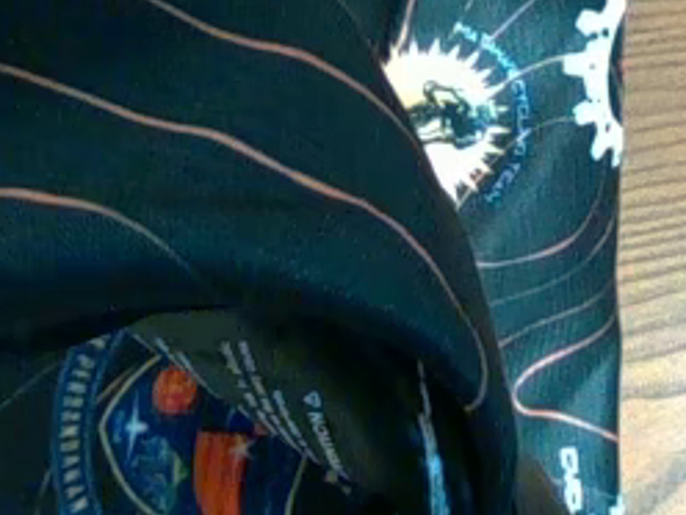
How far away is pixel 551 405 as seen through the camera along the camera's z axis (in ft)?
0.754

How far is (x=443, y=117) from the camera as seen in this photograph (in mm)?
196

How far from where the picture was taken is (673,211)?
24.4 cm

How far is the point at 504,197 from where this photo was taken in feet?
0.679

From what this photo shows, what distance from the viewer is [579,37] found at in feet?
0.675

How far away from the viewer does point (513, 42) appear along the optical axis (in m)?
0.199

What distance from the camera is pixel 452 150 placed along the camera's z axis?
0.652 ft

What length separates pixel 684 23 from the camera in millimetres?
232

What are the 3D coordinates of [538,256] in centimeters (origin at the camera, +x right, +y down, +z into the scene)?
(4.8, 0.0, 21.6)

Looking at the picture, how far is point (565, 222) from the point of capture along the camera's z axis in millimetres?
218

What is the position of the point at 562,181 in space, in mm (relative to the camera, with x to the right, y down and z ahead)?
(54, -19, 214)
